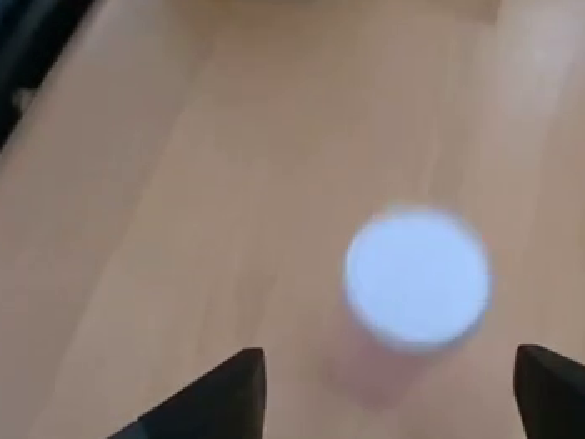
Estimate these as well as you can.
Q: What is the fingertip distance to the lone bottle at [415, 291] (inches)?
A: 1.1
